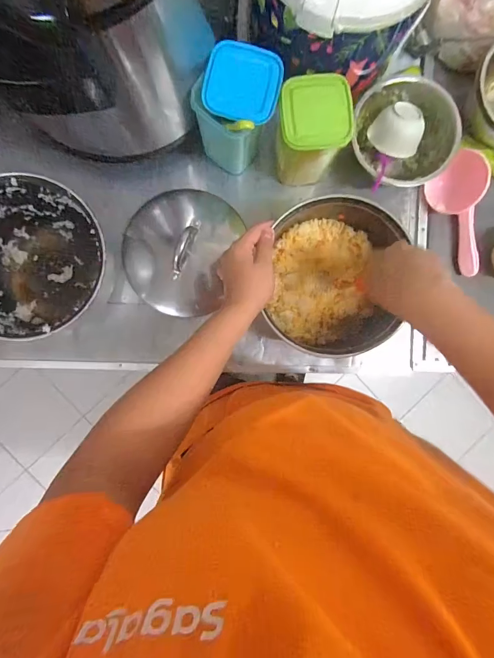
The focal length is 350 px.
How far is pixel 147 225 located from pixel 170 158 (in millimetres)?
125

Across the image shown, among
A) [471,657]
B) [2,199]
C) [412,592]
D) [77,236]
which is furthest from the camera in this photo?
[77,236]

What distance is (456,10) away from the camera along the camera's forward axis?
0.565 metres

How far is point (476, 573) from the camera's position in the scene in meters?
0.181

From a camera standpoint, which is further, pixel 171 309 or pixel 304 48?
pixel 171 309

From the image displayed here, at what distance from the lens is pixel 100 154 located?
60.6 centimetres

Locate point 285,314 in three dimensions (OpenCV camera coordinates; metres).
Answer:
(0.063, -0.024, 0.580)

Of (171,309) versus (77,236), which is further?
(171,309)

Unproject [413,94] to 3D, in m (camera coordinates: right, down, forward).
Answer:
(0.287, -0.404, 0.607)

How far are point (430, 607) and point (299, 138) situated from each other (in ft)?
1.665

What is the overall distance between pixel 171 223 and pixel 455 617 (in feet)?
2.144

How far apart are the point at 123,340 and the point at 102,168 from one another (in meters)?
0.309

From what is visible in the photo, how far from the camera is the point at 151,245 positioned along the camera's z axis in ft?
2.167

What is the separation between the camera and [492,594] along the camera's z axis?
6.71 inches

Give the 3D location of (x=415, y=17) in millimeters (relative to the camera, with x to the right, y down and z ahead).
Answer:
(232, -430, 486)

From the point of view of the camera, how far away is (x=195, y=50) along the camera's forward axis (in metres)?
0.459

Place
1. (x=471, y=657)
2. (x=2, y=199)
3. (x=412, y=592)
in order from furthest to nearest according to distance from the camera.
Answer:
(x=2, y=199), (x=412, y=592), (x=471, y=657)

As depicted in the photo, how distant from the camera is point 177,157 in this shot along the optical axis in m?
0.631

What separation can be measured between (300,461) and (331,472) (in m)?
0.028

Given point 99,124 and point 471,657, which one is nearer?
point 471,657

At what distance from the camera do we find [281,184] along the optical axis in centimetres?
63.5

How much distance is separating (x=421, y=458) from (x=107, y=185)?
2.134 ft

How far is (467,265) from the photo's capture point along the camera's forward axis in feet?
2.034
